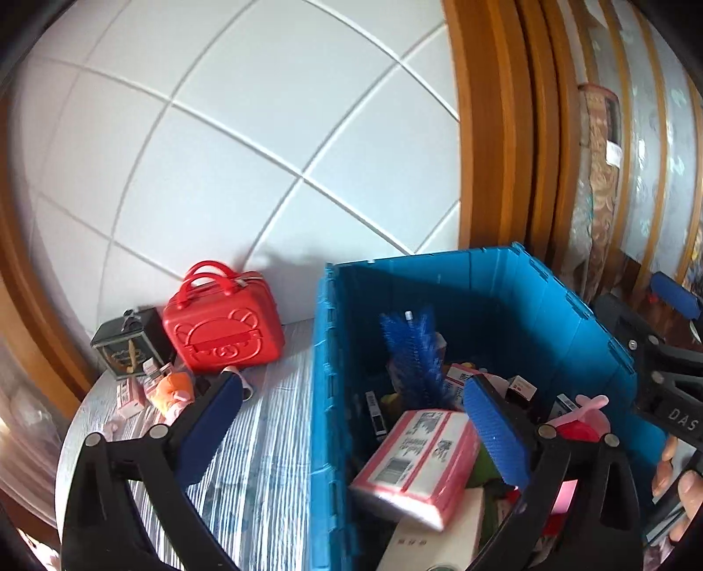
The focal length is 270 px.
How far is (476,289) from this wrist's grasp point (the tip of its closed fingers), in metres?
0.481

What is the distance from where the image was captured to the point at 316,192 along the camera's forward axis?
2.234ft

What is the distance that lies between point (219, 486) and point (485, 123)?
103.8cm

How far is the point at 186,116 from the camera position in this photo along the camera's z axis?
45.4 cm

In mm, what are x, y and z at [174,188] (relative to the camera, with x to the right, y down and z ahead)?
(-447, -270, 533)

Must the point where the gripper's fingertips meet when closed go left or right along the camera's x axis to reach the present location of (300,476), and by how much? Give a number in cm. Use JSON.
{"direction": "left", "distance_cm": 9.7}

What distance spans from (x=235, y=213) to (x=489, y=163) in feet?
2.233

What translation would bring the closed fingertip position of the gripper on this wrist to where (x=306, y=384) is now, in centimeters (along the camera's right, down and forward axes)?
(-10.9, 17.7, 49.1)

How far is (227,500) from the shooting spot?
0.374 meters

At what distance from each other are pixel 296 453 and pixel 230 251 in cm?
52.9

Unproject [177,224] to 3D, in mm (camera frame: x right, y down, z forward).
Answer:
(-453, -187, 580)

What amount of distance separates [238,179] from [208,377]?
0.523 m

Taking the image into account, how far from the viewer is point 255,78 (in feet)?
1.541

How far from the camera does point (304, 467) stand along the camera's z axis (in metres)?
0.445

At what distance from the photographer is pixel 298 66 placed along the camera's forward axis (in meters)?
0.488

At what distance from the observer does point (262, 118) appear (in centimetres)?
53.5

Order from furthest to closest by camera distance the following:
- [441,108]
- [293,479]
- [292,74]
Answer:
[441,108], [292,74], [293,479]

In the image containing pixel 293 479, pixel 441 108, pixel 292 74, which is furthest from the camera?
pixel 441 108

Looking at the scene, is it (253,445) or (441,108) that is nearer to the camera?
(253,445)

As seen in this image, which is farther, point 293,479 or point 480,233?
point 480,233

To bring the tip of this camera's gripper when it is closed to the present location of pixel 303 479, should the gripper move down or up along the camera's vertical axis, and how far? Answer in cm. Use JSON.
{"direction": "down", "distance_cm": 31.3}

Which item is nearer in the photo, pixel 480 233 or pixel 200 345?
pixel 200 345

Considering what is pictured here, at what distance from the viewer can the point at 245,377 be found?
654mm

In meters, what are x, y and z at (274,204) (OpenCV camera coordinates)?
(-0.202, -0.241, 0.661)

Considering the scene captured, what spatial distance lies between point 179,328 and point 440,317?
59.4cm

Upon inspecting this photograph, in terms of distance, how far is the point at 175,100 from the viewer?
418 millimetres

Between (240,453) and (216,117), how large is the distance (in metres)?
0.772
